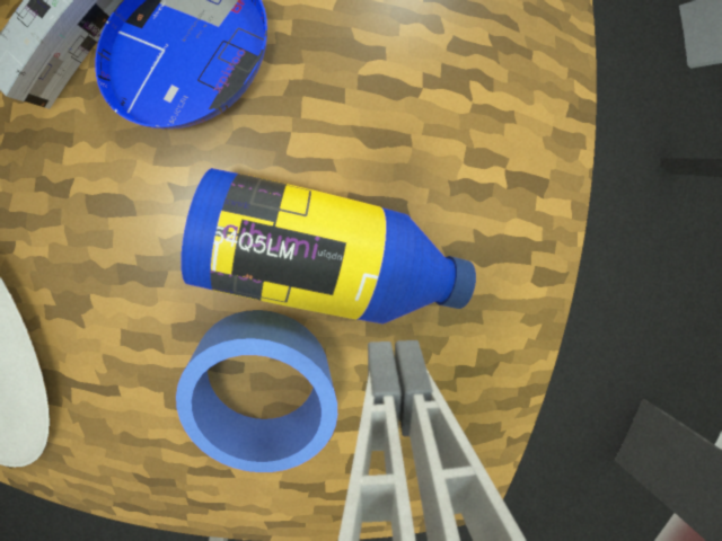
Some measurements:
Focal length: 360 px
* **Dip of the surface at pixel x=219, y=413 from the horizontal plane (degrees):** 90 degrees
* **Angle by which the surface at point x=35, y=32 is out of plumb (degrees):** 90 degrees
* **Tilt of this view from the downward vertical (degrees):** 16 degrees
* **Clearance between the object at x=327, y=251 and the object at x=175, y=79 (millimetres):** 33mm
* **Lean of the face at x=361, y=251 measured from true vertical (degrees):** 74 degrees
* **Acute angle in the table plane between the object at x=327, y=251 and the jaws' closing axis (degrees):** 16 degrees
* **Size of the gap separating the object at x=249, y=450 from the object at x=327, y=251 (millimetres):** 17mm
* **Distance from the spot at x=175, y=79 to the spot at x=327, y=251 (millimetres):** 148mm
